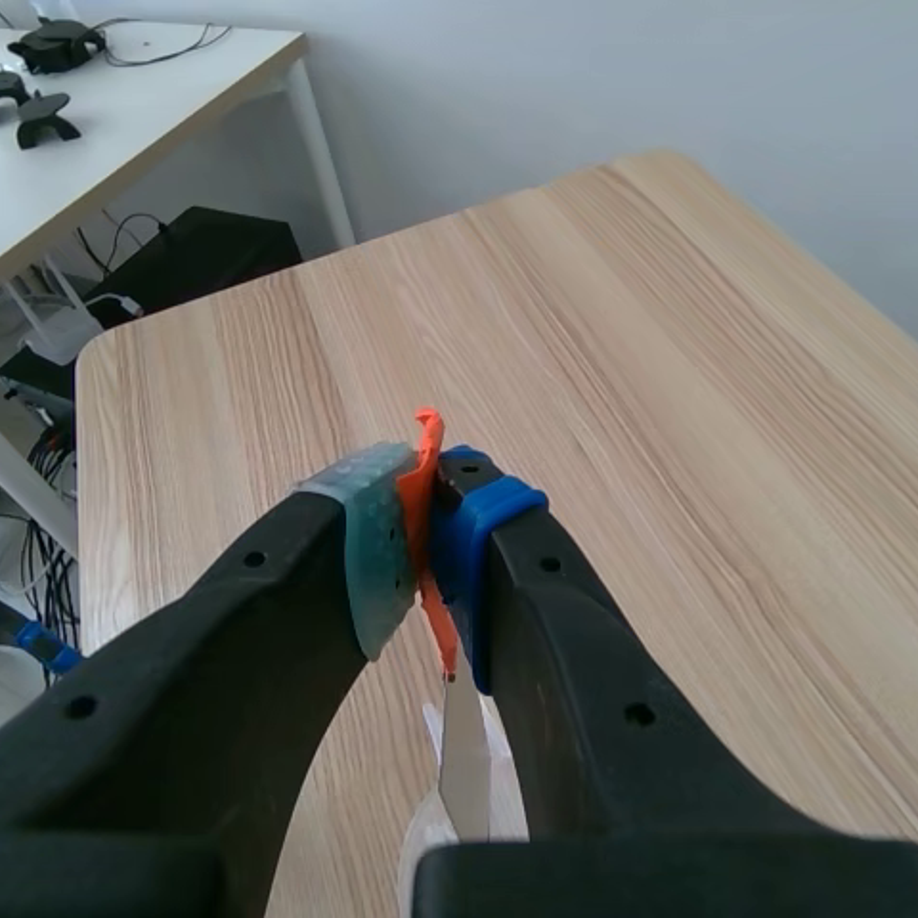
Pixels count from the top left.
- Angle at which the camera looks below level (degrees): 50
